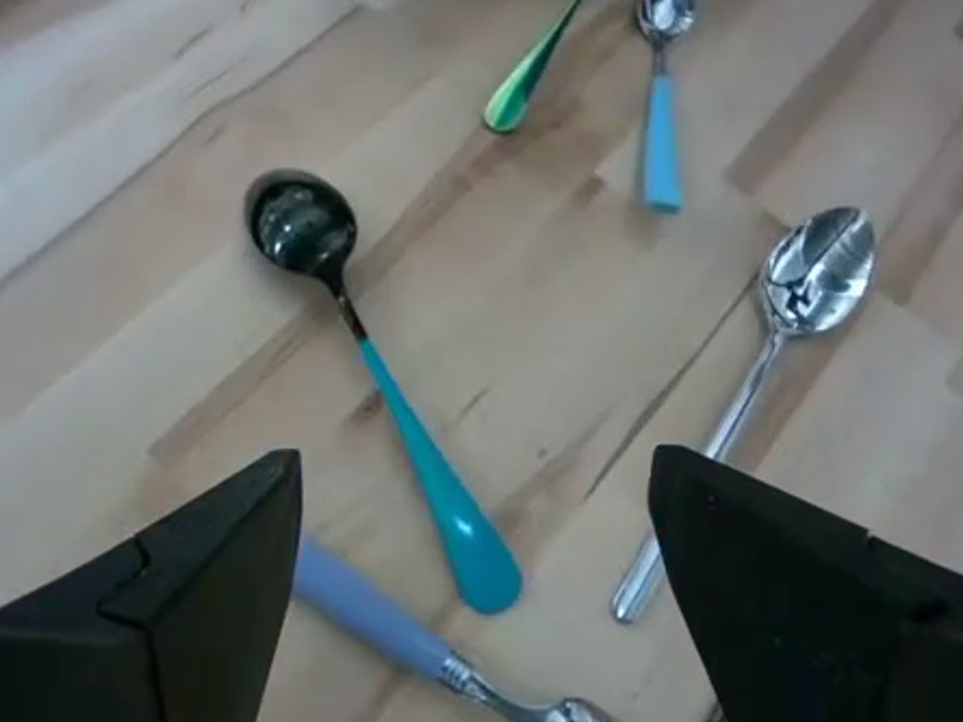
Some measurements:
In the pointing direction, the distance still to close between the jaws and the teal handle located at (486, 573) is 4.2 in.
Measured against the claw, the teal handle located at (486, 573) lies right.
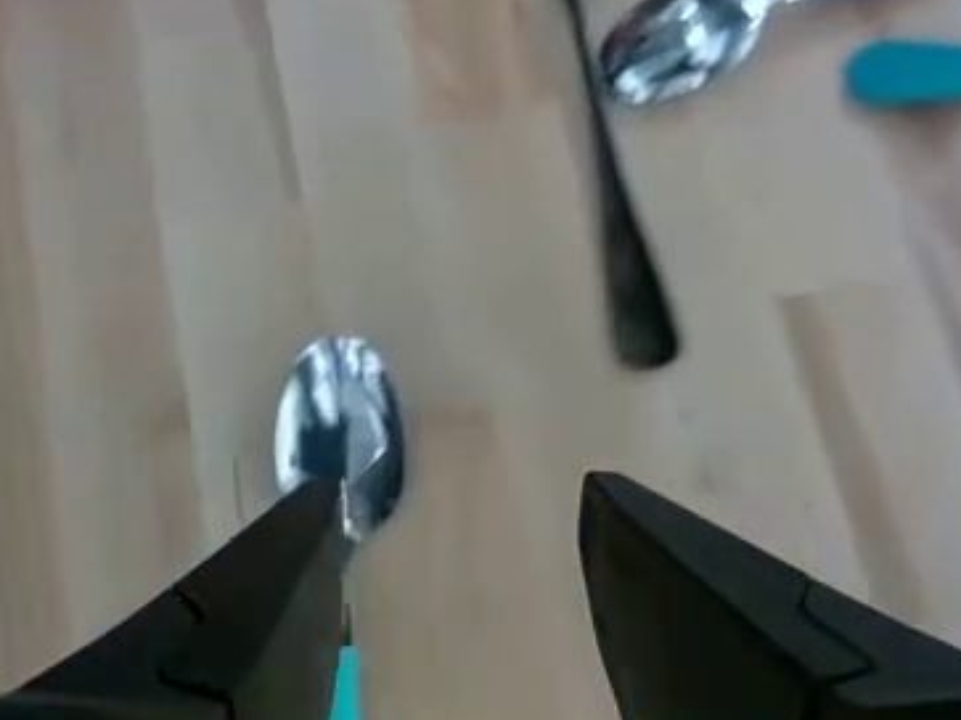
In the pointing direction, the distance still to close between the jaws and the teal-handled spoon located at (898, 72) is 7.1 in.
Measured against the claw, the silver spoon located at (681, 38) lies right.
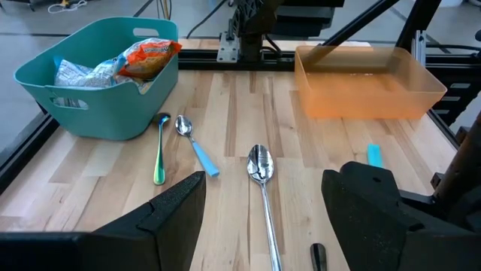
In the pointing direction, the distance still to close between the jaws and the teal bin located at (114, 117) is 10.6 in.
Measured against the claw, the teal bin located at (114, 117) lies left.
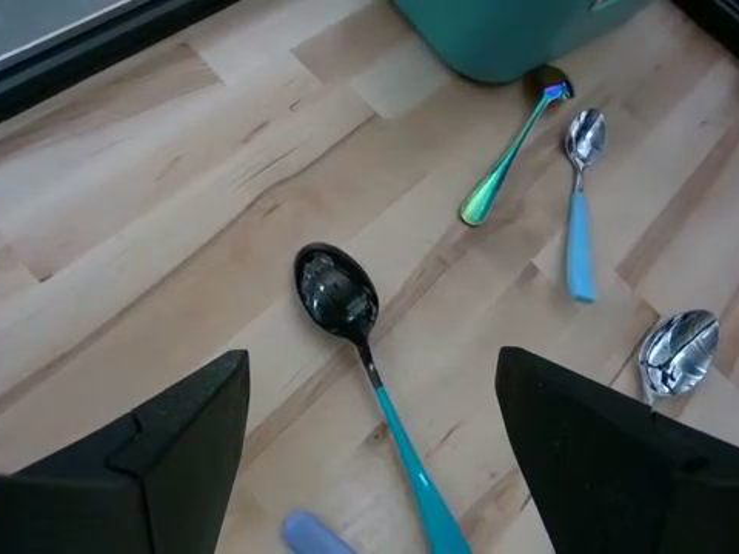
In the pointing direction, the distance still to close between the jaws and the black-bowled spoon located at (336, 291) is 6.4 in.
Measured against the claw, the iridescent green spoon located at (548, 77) lies right.
